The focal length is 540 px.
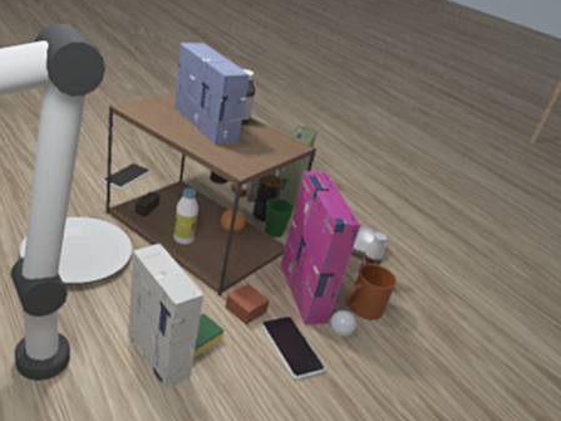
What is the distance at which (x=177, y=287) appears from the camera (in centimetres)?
89.0

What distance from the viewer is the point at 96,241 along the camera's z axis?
4.177 ft

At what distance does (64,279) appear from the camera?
3.678ft

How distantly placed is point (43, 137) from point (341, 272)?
0.651 m

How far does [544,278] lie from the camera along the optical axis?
1553 mm

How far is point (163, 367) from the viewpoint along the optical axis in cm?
94.7

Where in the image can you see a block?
(147, 204)

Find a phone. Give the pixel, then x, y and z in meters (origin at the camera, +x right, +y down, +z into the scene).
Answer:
(293, 347), at (0.025, 0.284, 1.113)

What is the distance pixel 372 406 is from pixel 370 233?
581 mm

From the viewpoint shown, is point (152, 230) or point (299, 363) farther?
point (152, 230)

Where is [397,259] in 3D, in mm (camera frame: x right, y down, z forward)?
(316, 134, 1483)

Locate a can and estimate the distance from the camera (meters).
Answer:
(266, 194), 1.455 meters

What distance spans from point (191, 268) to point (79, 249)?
270mm

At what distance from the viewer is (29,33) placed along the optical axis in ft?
8.134

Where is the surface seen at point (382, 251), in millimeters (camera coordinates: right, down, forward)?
(244, 101, 1315)

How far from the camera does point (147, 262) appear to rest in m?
0.928

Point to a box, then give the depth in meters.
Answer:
(246,303), 1.149 meters

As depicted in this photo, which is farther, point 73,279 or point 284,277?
point 284,277

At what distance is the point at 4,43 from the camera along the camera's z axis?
7.557ft

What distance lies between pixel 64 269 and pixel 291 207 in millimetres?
599

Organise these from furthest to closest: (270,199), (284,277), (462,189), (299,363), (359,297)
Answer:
(462,189)
(270,199)
(284,277)
(359,297)
(299,363)
